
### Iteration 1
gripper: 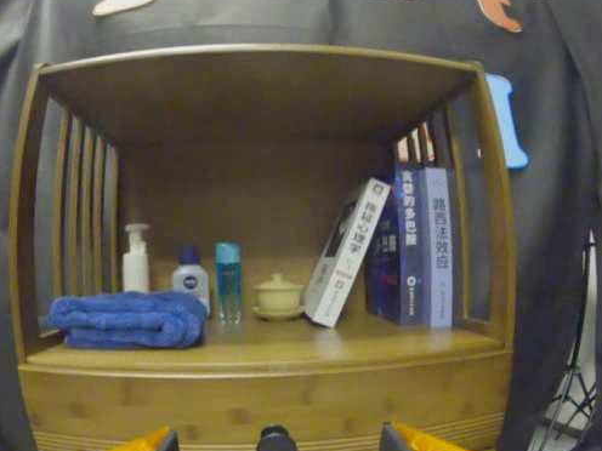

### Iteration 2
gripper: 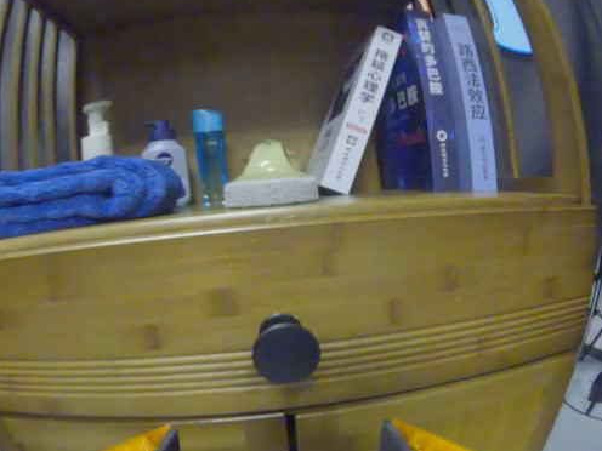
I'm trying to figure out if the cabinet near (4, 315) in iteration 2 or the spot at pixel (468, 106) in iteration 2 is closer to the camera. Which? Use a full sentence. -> Comparing the cabinet near (4, 315) in iteration 2 with the spot at pixel (468, 106) in iteration 2, the nearer to the camera is the cabinet near (4, 315) in iteration 2.
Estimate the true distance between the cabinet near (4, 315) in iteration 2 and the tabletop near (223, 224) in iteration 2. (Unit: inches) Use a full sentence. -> The Euclidean distance from the cabinet near (4, 315) in iteration 2 to the tabletop near (223, 224) in iteration 2 measures 6.7 inches.
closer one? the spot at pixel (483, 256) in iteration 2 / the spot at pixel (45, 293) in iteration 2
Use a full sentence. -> Comparing the spot at pixel (483, 256) in iteration 2 with the spot at pixel (45, 293) in iteration 2, the nearer to the camera is the spot at pixel (45, 293) in iteration 2.
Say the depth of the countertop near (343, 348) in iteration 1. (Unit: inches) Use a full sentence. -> The camera sees the countertop near (343, 348) in iteration 1 at a depth of 16.3 inches.
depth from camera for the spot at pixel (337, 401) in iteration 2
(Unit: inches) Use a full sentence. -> Relative to the camera, the spot at pixel (337, 401) in iteration 2 sits at a depth of 9.9 inches.
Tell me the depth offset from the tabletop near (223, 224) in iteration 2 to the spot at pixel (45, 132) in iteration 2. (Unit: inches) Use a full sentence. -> From the camera, the spot at pixel (45, 132) in iteration 2 is more distant than the tabletop near (223, 224) in iteration 2 by 7.4 inches.
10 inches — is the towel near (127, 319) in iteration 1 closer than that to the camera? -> no
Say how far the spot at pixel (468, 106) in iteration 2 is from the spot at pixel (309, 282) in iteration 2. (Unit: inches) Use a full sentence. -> The spot at pixel (468, 106) in iteration 2 and the spot at pixel (309, 282) in iteration 2 sit about 12.3 inches from each other.
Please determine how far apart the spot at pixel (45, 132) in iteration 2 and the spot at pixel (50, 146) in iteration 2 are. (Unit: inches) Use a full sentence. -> The actual distance between the spot at pixel (45, 132) in iteration 2 and the spot at pixel (50, 146) in iteration 2 is close to 0.9 inches.
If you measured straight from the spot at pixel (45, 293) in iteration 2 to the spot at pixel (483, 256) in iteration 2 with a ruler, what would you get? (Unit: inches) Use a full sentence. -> A string stretched from the spot at pixel (45, 293) in iteration 2 to the spot at pixel (483, 256) in iteration 2 would measure 11.6 inches.
